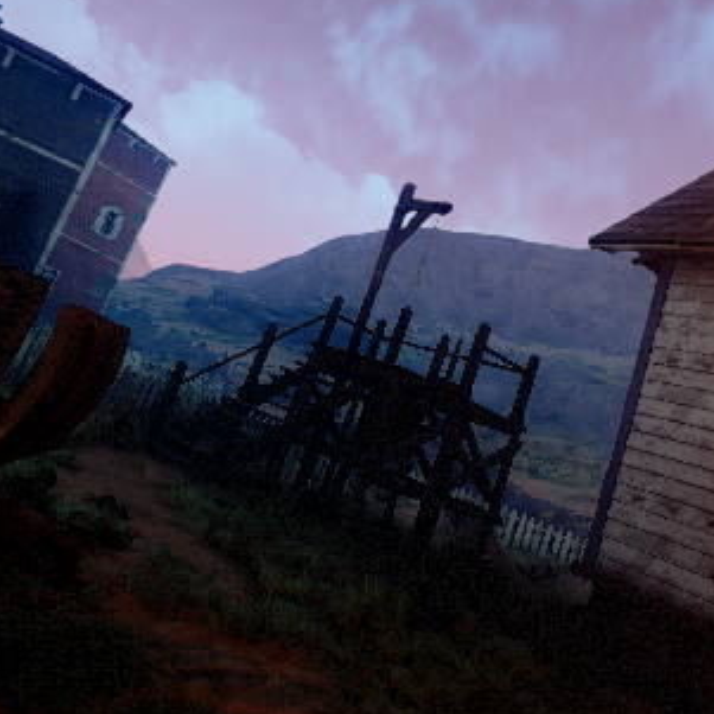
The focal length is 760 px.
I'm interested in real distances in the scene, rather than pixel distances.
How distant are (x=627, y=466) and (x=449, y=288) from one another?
223ft

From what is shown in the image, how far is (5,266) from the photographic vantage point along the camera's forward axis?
392 cm

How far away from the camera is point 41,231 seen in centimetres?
1888

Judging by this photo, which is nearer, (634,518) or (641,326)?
(634,518)

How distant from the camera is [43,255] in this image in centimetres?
1896

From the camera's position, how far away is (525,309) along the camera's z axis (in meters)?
73.1

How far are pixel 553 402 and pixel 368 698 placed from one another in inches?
1872

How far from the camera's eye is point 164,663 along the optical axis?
4.43 metres

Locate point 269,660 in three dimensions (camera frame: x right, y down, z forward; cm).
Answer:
(-55, 181, 517)

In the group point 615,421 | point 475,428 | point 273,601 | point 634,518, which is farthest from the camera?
point 615,421

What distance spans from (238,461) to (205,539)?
368cm

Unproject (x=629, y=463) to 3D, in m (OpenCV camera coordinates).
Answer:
(3.27, 1.18, 9.51)

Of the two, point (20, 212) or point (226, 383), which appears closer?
point (20, 212)

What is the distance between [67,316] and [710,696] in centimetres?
796

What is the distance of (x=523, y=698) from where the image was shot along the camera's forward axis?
21.0ft

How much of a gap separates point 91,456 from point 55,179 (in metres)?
11.6

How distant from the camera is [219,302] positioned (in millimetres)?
61523

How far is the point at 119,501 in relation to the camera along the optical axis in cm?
804

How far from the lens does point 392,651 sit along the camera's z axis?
636 cm

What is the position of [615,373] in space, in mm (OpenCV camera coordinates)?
(18588, 717, 55815)

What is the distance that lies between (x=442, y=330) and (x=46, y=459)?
60.2 metres

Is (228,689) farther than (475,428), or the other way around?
(475,428)

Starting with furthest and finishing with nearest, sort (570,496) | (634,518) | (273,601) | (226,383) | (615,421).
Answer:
(615,421), (226,383), (570,496), (634,518), (273,601)
